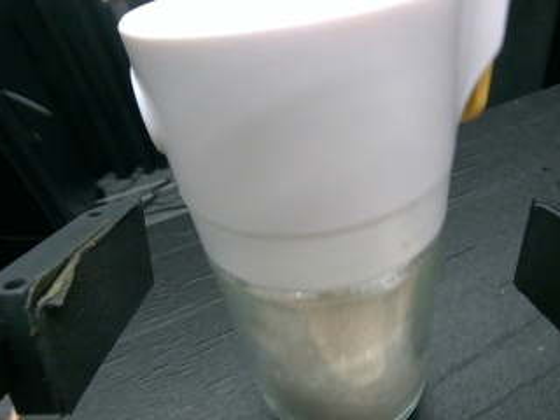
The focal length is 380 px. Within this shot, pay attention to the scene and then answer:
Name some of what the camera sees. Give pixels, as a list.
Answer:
- glass jar [328, 349]

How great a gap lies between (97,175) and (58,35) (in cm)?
70.0

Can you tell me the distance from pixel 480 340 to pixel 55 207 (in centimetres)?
174.3

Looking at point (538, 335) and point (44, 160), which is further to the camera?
point (44, 160)

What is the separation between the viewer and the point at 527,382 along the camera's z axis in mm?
170

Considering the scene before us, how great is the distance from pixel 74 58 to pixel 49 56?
0.101m

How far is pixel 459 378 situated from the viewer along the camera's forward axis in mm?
178

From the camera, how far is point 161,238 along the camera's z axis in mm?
315

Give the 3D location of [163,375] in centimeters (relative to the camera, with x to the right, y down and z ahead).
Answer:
(-6.5, 9.3, 21.6)

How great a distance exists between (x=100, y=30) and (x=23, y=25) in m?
0.313

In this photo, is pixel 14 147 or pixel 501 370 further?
pixel 14 147

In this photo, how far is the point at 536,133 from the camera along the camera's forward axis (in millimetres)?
330

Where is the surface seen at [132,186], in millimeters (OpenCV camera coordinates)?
(-763, -122, 2012)

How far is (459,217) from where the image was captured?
26.5cm

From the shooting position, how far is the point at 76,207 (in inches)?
68.43

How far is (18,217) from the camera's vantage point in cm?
143.5

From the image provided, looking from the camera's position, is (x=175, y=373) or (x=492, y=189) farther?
(x=492, y=189)

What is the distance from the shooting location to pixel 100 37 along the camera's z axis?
1922mm
